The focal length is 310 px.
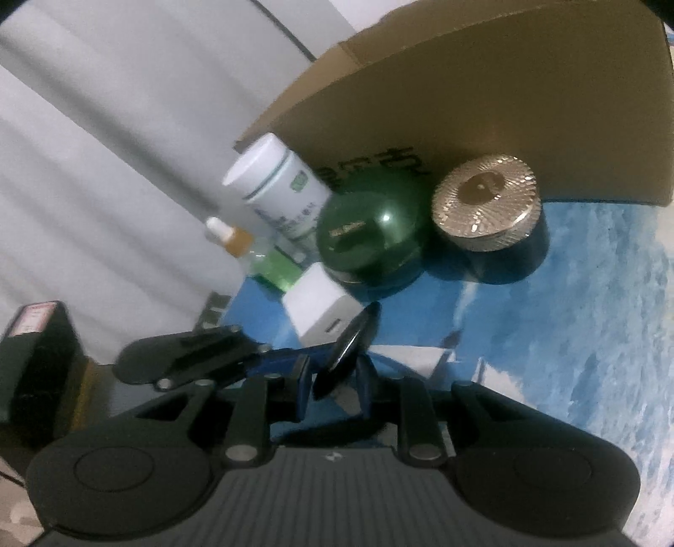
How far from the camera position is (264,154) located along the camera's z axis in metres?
0.190

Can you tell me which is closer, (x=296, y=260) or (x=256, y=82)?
(x=296, y=260)

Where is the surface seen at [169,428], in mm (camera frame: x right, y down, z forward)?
(-37, 32, 60)

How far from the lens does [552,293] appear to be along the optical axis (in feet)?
0.435

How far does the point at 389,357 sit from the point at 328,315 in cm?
4.4

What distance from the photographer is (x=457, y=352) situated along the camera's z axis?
153 millimetres

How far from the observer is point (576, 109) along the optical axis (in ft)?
0.310

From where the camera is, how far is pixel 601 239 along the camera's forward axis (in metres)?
0.123

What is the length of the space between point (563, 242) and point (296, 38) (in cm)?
149.0

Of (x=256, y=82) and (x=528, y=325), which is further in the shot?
(x=256, y=82)

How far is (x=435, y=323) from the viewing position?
171 mm

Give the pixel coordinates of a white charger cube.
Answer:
(320, 309)

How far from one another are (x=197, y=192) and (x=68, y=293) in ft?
2.029

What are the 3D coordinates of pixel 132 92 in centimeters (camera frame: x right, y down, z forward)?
(-67.3, -65.3, 75.0)

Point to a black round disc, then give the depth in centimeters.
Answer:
[348, 346], 13.2 centimeters

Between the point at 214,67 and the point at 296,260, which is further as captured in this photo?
the point at 214,67

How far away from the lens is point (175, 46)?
0.843 m

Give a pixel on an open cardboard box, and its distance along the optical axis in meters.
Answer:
[484,96], 0.119 meters

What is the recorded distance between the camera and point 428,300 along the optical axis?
182 mm

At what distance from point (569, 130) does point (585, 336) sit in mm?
99
